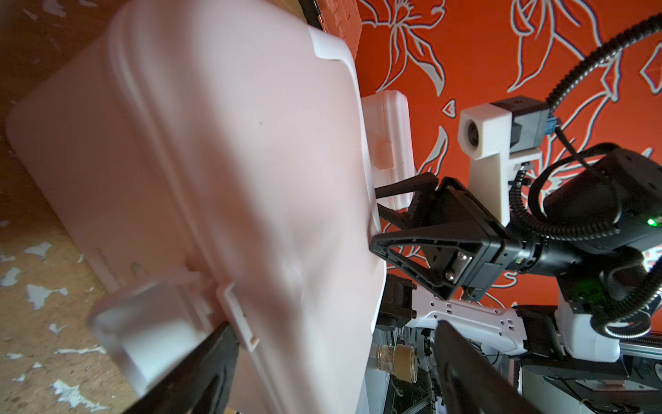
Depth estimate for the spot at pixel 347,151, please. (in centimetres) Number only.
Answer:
15.3
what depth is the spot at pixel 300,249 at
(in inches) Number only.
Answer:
3.9
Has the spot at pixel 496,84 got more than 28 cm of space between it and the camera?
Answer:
yes
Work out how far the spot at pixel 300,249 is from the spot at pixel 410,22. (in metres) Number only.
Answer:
0.688
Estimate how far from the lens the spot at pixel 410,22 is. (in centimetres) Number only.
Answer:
58.6
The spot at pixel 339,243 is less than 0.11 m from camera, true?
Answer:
no
